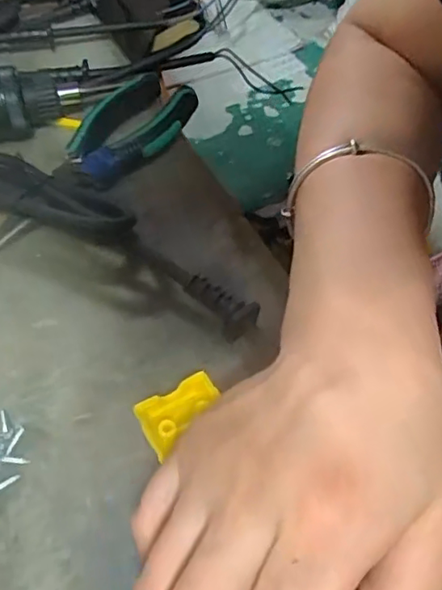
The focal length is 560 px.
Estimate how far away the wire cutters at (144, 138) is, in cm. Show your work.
Edge pixels: (72, 172), (194, 90)
Real size ≈ 9.1 cm
Size in pixels = √((194 − 72)² + (172 − 90)²) = 147 px
Distance from the camera = focal length × real size ÷ size in pixels = 560 × 9.1 ÷ 147 = 34.7 cm
